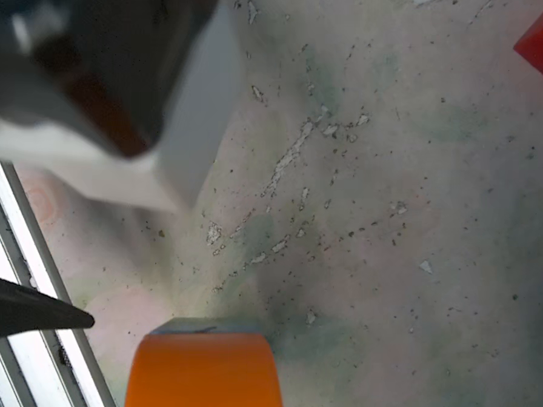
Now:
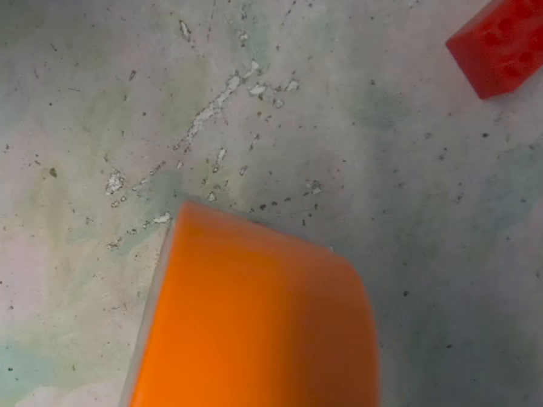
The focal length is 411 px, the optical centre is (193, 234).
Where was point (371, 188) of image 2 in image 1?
[459, 198]
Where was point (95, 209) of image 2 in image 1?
[200, 259]
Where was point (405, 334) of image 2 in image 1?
[522, 338]
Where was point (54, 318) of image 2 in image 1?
hidden
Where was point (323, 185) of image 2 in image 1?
[409, 204]
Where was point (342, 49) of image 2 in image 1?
[407, 76]
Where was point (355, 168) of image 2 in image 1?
[439, 182]
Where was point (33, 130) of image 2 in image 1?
[141, 201]
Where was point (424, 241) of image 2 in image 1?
[526, 242]
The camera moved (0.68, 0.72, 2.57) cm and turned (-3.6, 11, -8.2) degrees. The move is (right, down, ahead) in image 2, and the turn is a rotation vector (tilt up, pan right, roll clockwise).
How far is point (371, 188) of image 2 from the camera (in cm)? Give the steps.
In image 1: (459, 198)
Lens distortion: small
Without the rotation = (459, 198) rotated by (3.6, -11, 8.2) degrees = (363, 206)
Parallax in y = 206 − 188 = 18 px
Pixels from centre = 206 − 234 = -28 px
Depth = (focal length × move down − pixels from centre × move ahead) ÷ parallax = (411 × 0.72 − (-28) × 2.57) ÷ 18 = (295.92 − (-71.96)) ÷ 18 = 367.88 ÷ 18 = 20.4 cm
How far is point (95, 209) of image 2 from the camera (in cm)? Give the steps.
In image 1: (200, 259)
Lens distortion: small
Without the rotation = (200, 259) rotated by (3.6, -11, 8.2) degrees = (119, 228)
Parallax in x = 119 − 95 = 24 px
Pixels from centre = 119 − 193 = -74 px
Depth = (focal length × move right − pixels from centre × move ahead) ÷ parallax = (411 × 0.68 − (-74) × 2.57) ÷ 24 = (279.48 − (-190.18)) ÷ 24 = 469.66 ÷ 24 = 19.6 cm
